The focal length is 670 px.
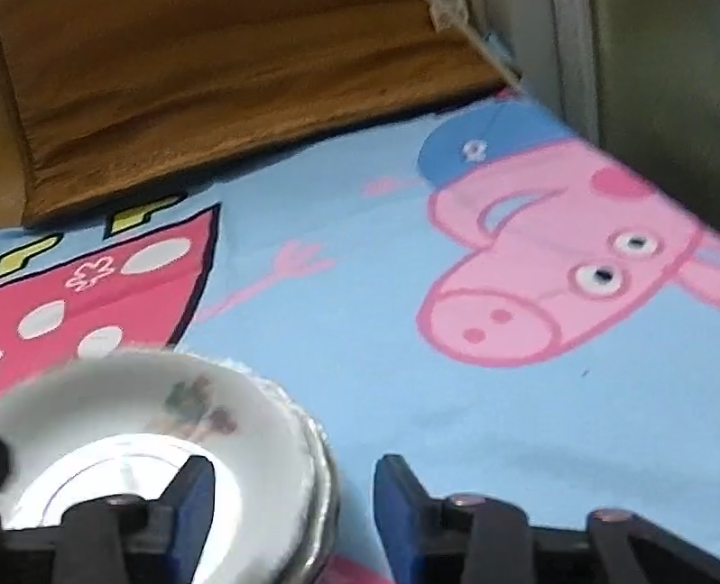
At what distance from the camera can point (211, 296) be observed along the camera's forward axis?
0.981 feet

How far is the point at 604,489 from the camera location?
0.18 m

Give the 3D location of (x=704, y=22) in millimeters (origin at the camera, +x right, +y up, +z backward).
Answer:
(229, 176, -377)

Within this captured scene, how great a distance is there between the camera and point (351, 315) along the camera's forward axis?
267mm

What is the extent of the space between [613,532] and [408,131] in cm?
33.9

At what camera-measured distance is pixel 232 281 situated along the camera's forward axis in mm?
304

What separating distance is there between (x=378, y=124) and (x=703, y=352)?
26.1 cm

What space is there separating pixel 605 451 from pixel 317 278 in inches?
5.84

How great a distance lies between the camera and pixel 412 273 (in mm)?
281

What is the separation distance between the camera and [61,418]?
177mm

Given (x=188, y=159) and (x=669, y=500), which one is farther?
(x=188, y=159)

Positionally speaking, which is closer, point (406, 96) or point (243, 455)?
point (243, 455)

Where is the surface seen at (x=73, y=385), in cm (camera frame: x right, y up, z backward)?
(-8.2, -2.7, -17.9)

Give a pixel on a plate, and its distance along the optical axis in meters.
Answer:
(166, 428), 0.177 meters

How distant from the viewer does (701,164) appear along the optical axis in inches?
17.37

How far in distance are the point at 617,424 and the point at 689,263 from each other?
89 mm

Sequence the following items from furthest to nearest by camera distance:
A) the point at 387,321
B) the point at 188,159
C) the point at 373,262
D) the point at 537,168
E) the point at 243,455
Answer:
the point at 188,159, the point at 537,168, the point at 373,262, the point at 387,321, the point at 243,455

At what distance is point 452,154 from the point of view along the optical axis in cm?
36.4
